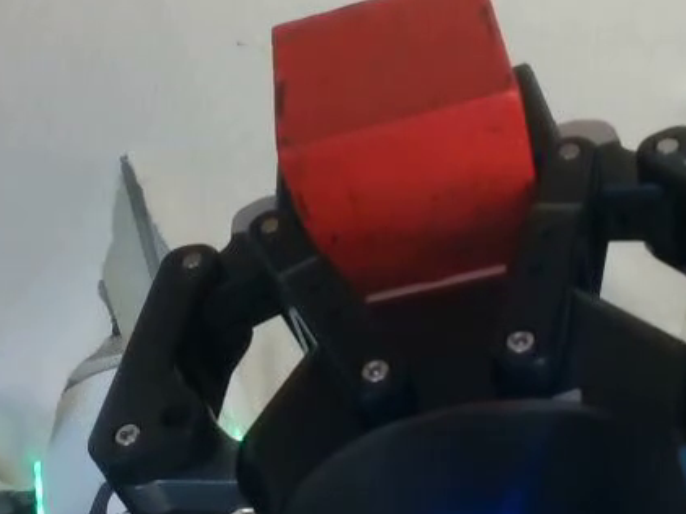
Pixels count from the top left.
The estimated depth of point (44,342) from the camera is 66.8cm.
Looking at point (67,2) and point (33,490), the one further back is point (33,490).
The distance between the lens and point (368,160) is 17.0cm.
